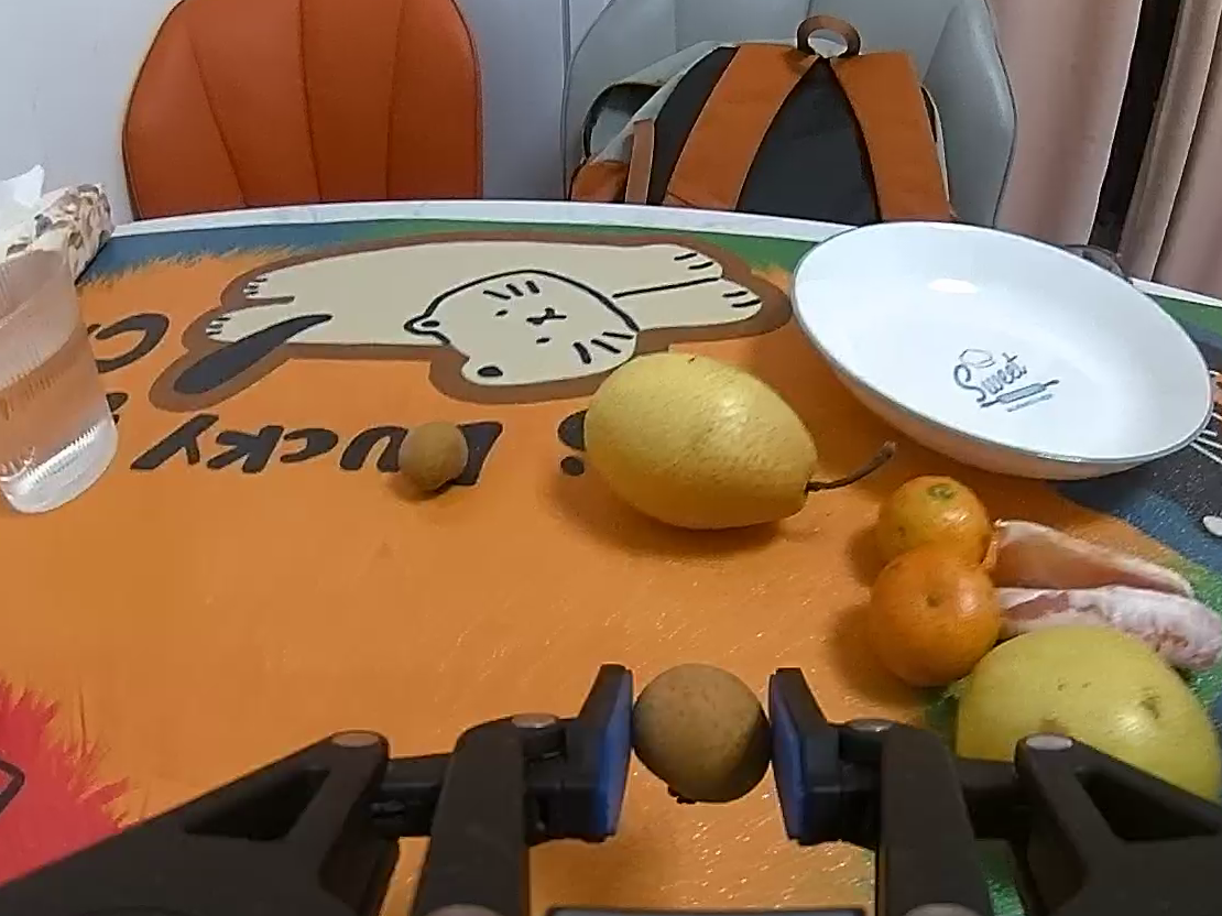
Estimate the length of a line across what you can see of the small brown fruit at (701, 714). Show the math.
True size: about 2.5 cm
Edges: (701, 664), (701, 803)
Apparent size = 803 - 664 = 139 px
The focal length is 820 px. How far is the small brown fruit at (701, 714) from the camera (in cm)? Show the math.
Distance = focal length * true size / apparent size = 820 * 2.5 / 139 = 14.7 cm
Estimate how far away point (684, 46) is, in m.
0.80
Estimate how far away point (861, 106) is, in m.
0.70
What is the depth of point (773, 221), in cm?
52.0
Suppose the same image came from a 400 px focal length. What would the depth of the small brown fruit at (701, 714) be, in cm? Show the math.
Distance = focal length * true size / apparent size = 400 * 2.5 / 139 = 7.2 cm
